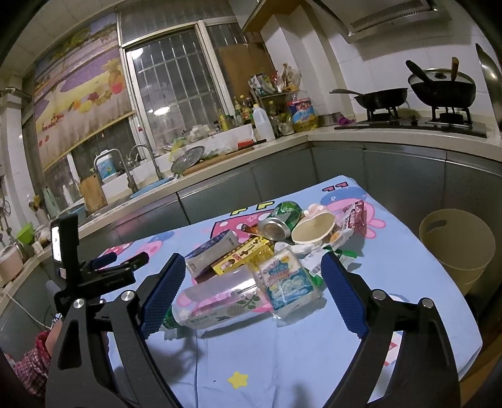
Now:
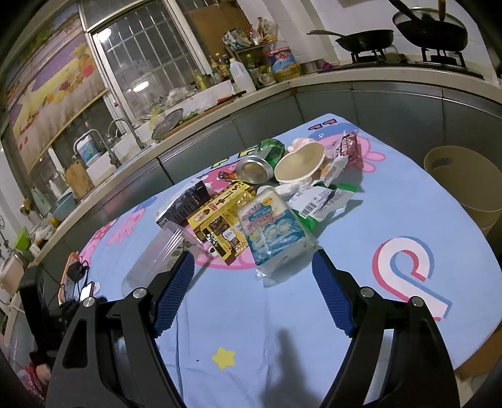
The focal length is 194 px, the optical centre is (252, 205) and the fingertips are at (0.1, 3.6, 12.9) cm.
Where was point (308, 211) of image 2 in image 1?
[317, 271]
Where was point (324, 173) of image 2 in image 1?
[332, 240]
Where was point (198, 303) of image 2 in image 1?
[220, 337]
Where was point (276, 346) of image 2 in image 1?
[283, 372]
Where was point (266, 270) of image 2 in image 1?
[281, 314]
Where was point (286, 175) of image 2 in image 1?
[301, 237]
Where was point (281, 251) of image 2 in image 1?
[295, 300]
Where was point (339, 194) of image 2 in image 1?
[343, 259]
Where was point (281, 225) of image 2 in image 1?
[295, 280]
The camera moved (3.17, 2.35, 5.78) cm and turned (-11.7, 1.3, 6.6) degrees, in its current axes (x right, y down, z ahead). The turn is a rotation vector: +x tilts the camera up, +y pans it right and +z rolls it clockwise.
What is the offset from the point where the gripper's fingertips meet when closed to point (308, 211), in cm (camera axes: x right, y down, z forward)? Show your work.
Match in image 1: (317, 271)
Lens distortion: too large to triangulate
Estimated depth ≈ 22.9 cm
Right of the camera ≈ 6.9 cm
Down from the camera ≈ 0.7 cm
Offset = (right, down, depth) - fingertips = (6.9, 0.7, 22.9) - (0.1, 3.6, 12.9) = (6.8, -2.9, 10.0) cm
Is that point where the fingertips would close? no
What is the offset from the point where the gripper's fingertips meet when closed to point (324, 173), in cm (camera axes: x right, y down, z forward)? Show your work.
Match in image 1: (332, 240)
Lens distortion: too large to triangulate
Estimated depth ≈ 25.0 cm
Right of the camera ≈ 9.8 cm
Down from the camera ≈ -4.4 cm
Offset = (right, down, depth) - fingertips = (9.8, -4.4, 25.0) - (0.1, 3.6, 12.9) = (9.7, -8.0, 12.1) cm
Is that point where the fingertips would close? no
